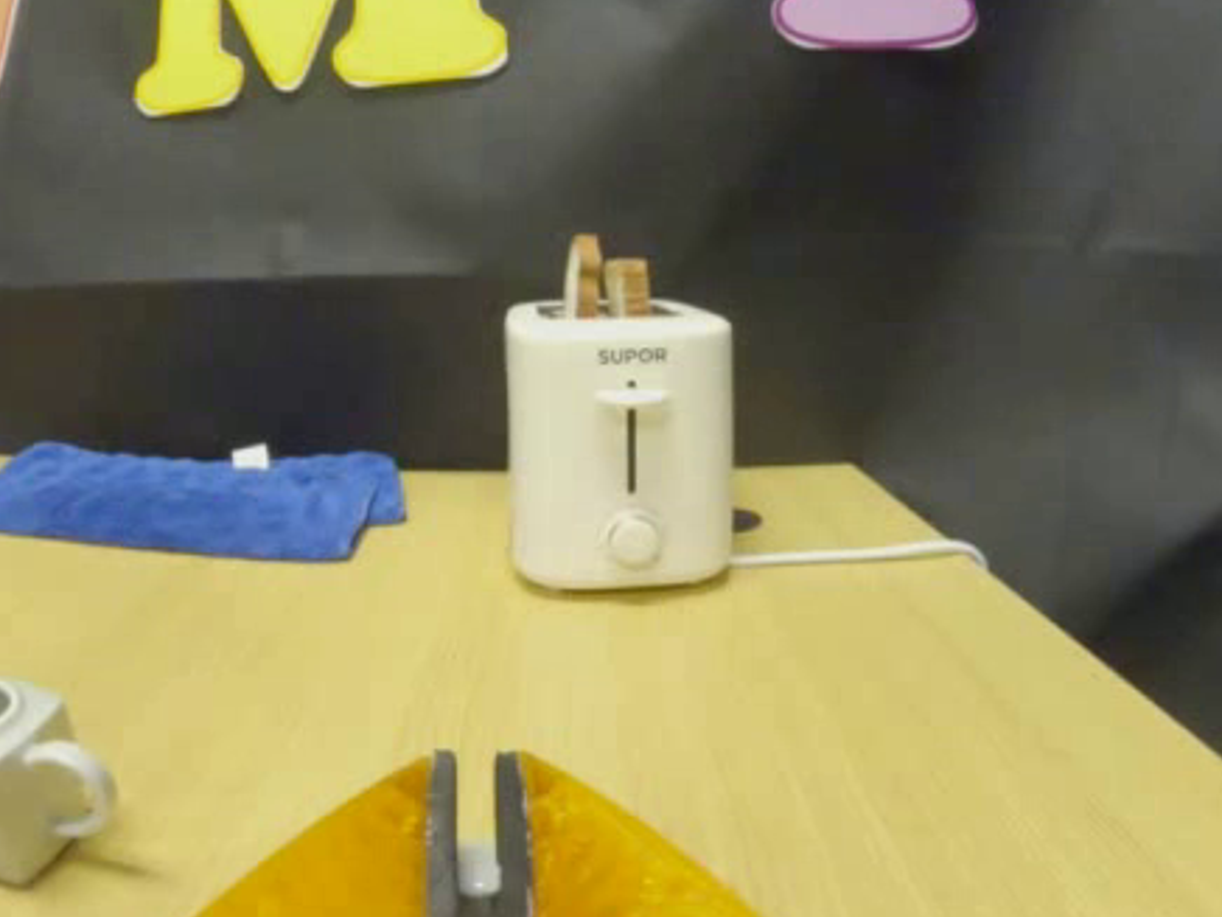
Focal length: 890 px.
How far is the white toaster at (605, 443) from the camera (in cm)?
48.3
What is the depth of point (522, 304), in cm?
70.5
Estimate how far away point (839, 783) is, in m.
0.268
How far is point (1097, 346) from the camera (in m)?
0.575
